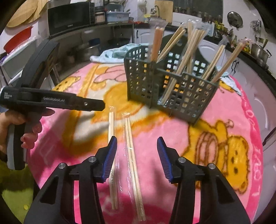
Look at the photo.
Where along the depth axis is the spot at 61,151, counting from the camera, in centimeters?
Around 16.6 centimeters
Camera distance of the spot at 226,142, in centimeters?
Around 17.2 centimeters
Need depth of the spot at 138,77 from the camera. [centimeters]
Around 20.7 centimeters
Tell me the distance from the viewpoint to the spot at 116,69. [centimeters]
Around 39.1 centimeters
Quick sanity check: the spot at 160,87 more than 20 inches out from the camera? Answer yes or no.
No
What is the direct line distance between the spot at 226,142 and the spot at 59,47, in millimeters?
Around 1421 millimeters
